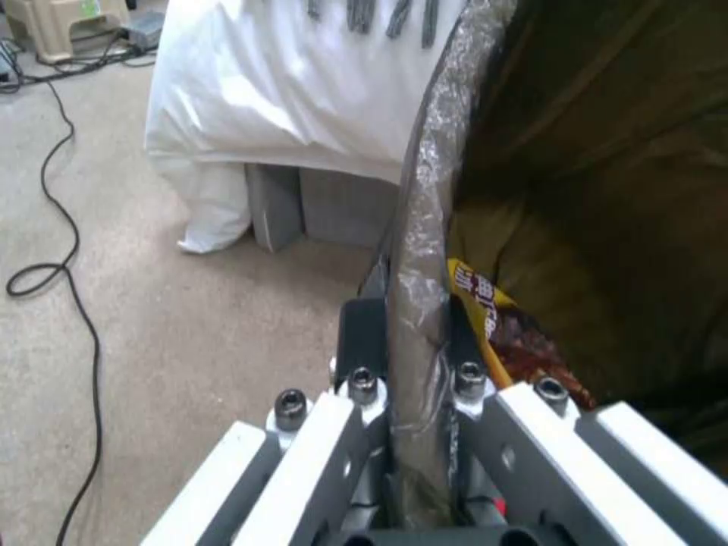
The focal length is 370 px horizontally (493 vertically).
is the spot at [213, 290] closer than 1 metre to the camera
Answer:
Yes
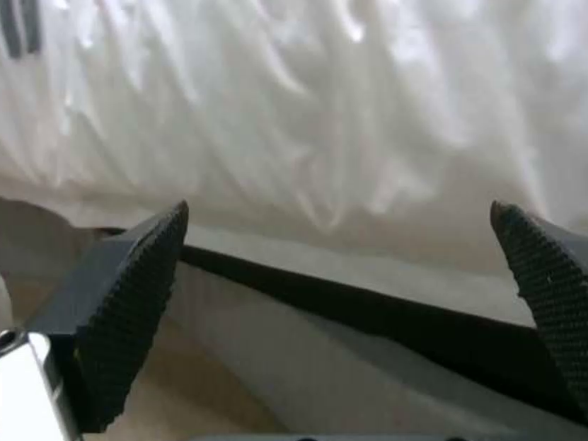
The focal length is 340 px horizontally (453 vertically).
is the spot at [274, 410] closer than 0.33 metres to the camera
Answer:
No
